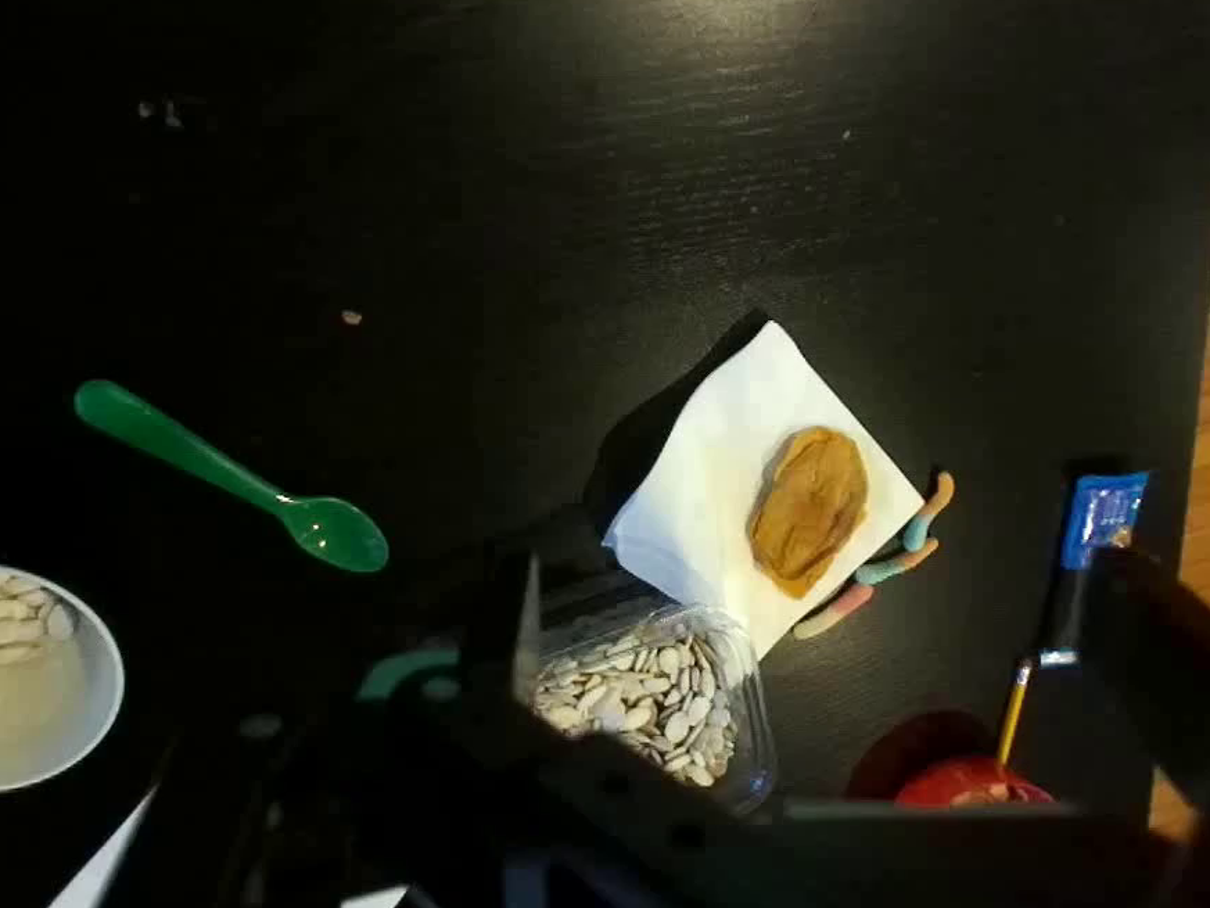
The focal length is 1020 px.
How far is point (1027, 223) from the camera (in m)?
0.56
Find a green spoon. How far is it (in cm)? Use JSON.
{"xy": [215, 465], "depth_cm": 48.7}
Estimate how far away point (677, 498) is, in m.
0.55
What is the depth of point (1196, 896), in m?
0.07
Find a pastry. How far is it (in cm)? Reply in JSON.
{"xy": [808, 510], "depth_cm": 57.4}
